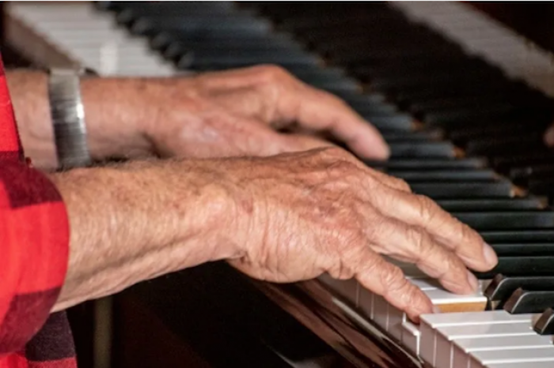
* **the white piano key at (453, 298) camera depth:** 86.5cm
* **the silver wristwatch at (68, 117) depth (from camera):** 107.2cm
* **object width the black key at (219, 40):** 0.9cm
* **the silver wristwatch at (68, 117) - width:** 1.9cm
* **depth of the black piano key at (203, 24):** 120.2cm
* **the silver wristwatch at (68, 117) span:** 5.9cm
